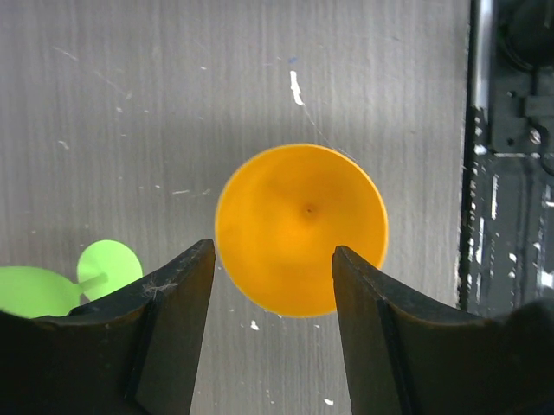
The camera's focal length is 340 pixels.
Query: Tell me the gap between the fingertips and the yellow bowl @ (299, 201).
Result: 8.1 centimeters
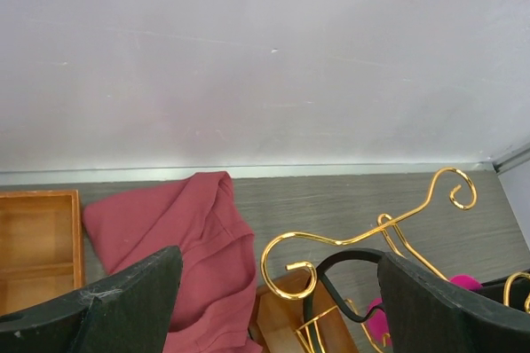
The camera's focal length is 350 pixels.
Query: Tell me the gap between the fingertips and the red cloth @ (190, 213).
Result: 34.0 centimeters
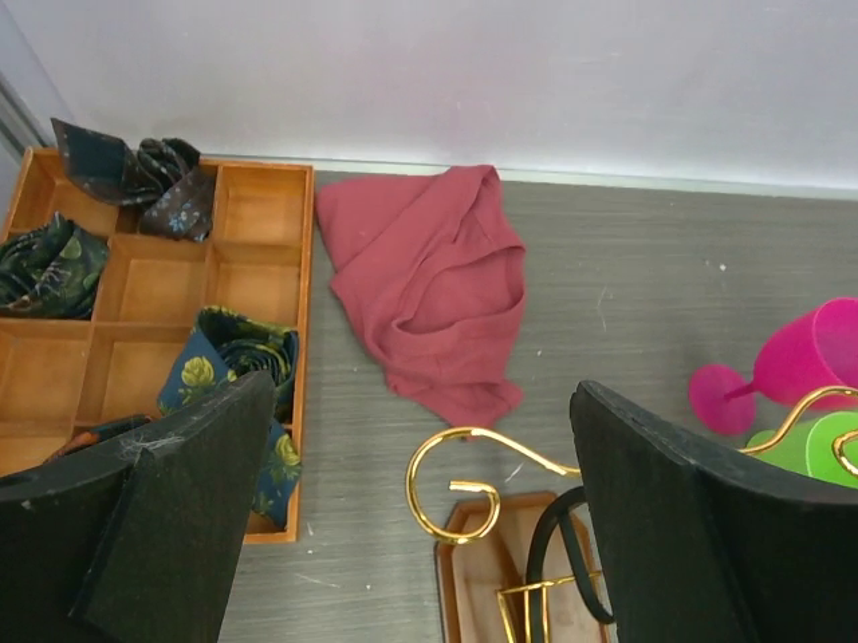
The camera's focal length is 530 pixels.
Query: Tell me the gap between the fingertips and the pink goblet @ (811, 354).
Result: 37.9 centimeters
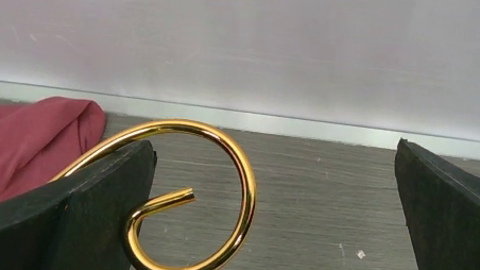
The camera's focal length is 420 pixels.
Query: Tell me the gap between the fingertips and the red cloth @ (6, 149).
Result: 32.9 centimeters
